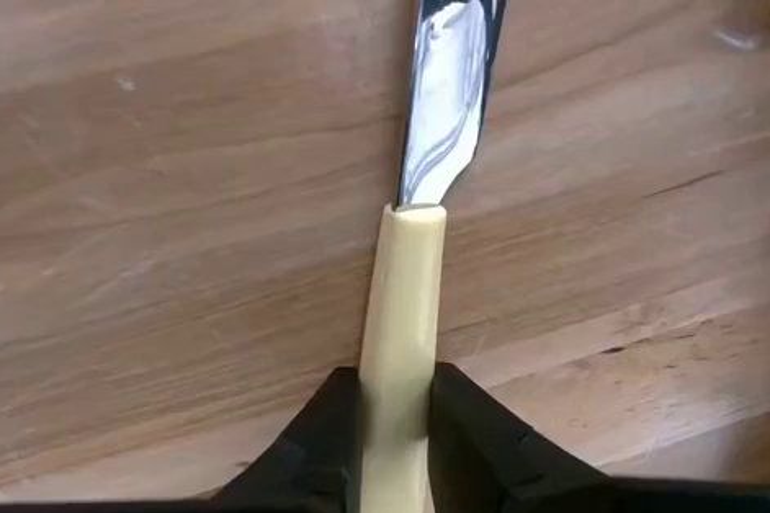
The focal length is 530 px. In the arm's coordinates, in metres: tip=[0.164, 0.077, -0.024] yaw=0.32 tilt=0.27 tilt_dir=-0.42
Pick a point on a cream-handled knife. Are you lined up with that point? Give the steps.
Cream-handled knife: at (399, 353)
Going straight down, the gripper lands at: (389, 384)
Offset right in the image ≈ -0.003 m
Offset up in the image ≈ 0.019 m
Image right, in the arm's axes = (cos(yaw), sin(yaw)) = (cos(0.32), sin(0.32)) = (0.949, 0.315)
Image up, in the arm's axes = (-sin(yaw), cos(yaw)) = (-0.315, 0.949)
Move = offset right × image right + offset up × image up = -0.003 × (0.949, 0.315) + 0.019 × (-0.315, 0.949) = (-0.009, 0.017) m
Goal = tip + move = (0.164, 0.077) + (-0.009, 0.017) = (0.155, 0.094) m
Distance to move = √((-0.009)² + 0.017²) = 0.019 m
Lined up (within 0.02 m)? 0.019 < 0.02, so yes
